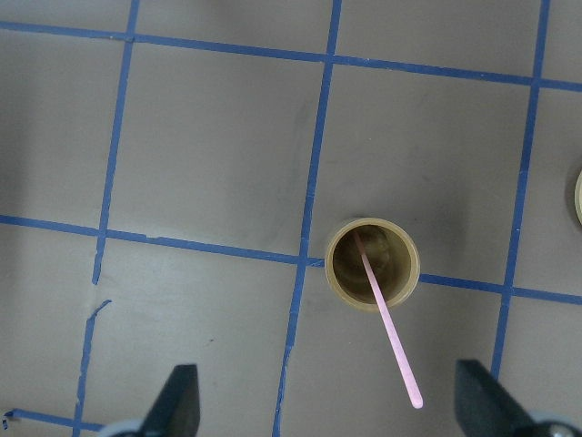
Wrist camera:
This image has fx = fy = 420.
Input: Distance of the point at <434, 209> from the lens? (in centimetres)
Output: 48.9
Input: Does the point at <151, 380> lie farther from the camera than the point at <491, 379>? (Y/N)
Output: Y.
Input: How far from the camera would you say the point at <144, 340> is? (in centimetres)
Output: 51.2
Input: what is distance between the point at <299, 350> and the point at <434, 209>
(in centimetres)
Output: 23.0
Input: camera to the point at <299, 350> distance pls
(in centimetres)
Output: 50.0
